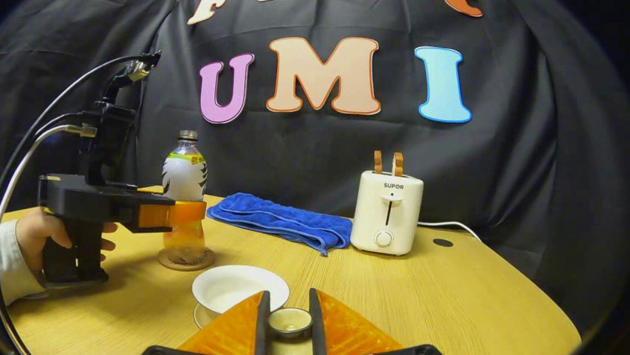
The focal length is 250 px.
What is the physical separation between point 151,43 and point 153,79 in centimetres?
32.2

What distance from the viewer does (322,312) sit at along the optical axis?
0.359 feet

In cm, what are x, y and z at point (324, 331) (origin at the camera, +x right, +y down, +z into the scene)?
(0.6, 8.0, 8.9)

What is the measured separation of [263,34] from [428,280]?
1120mm

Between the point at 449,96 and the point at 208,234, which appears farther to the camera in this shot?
the point at 449,96

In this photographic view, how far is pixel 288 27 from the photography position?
0.819 meters

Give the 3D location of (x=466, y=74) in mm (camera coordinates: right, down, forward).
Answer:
(516, -394, 612)

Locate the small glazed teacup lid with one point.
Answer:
(290, 322)

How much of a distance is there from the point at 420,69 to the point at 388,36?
19.7cm

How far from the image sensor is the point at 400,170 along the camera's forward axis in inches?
20.53

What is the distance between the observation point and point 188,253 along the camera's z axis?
0.304m

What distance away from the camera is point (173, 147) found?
959 millimetres

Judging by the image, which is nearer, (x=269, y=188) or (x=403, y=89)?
(x=403, y=89)

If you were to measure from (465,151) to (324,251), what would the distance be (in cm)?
53.2

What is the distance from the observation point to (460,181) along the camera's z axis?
0.621m

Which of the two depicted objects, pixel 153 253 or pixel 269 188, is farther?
pixel 269 188

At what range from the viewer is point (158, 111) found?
99.0 cm

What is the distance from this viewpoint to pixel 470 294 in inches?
10.90
